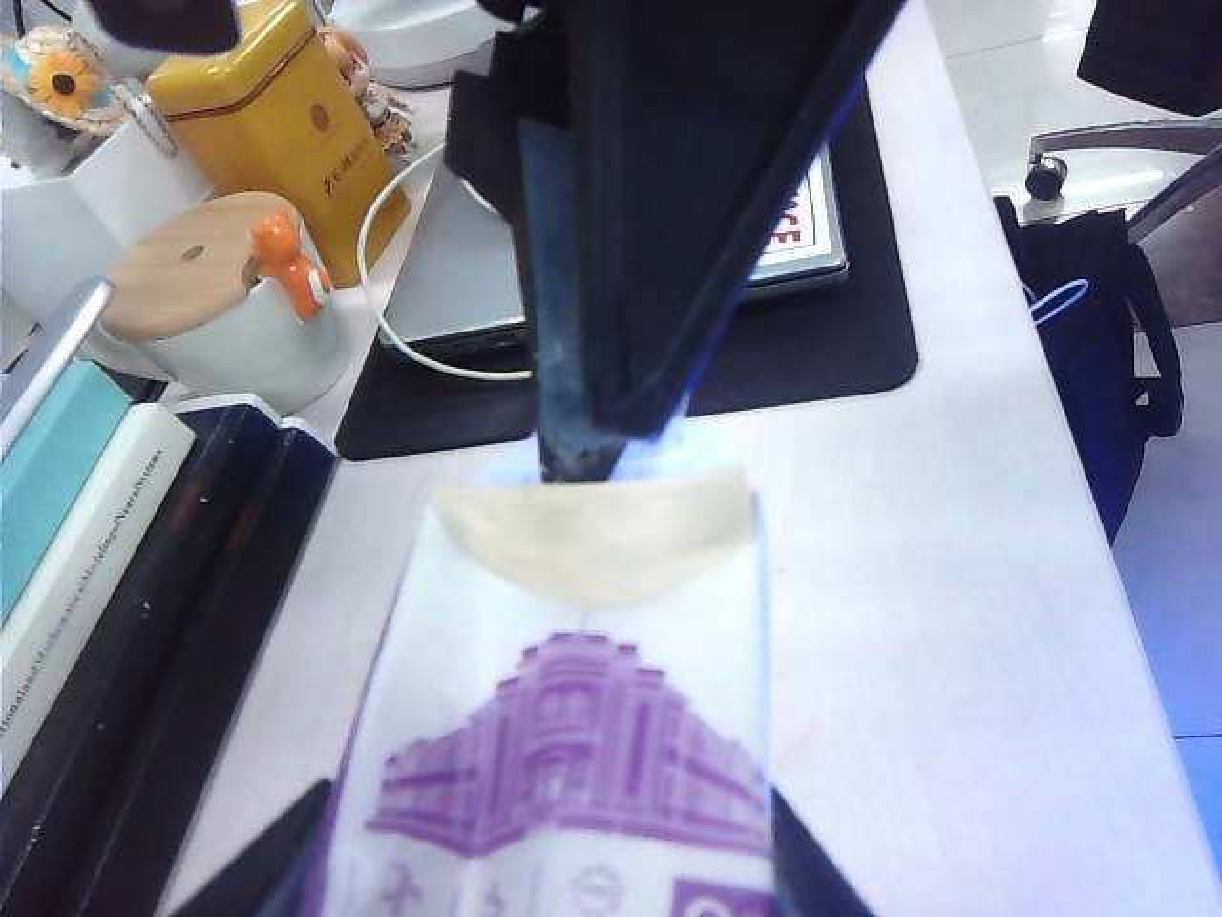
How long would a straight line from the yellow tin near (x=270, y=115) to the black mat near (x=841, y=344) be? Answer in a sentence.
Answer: The vector from the yellow tin to the black mat has a length of 310 mm.
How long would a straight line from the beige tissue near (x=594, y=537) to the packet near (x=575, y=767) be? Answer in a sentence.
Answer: The vector from the beige tissue to the packet has a length of 32 mm.
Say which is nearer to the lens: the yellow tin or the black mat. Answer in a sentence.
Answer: Comparing how far the yellow tin and the black mat are from the camera, the nearer is the black mat.
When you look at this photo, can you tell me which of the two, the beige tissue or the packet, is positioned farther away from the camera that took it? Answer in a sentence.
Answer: Out of the beige tissue and the packet, the one further from the camera is the beige tissue.
